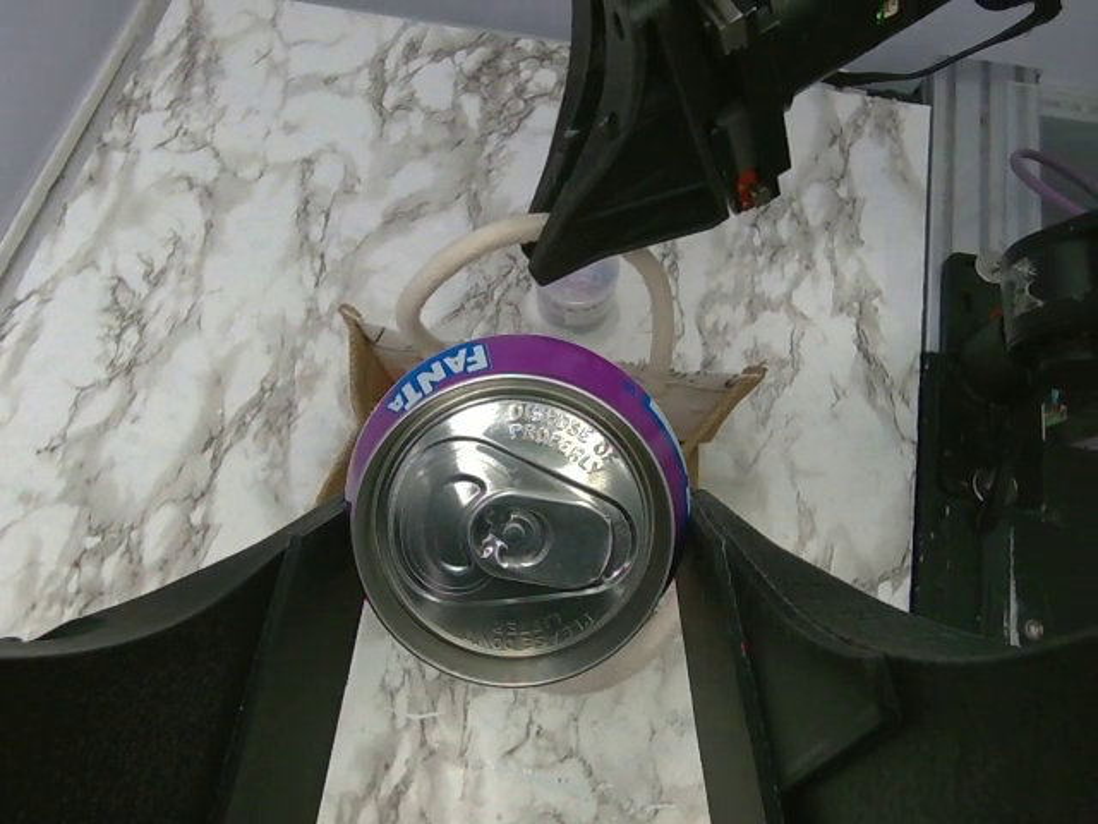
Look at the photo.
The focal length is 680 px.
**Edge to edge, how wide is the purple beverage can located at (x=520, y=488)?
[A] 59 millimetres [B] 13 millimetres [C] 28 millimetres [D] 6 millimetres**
[A] 59 millimetres

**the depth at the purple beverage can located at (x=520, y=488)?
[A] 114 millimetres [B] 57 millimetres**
[A] 114 millimetres

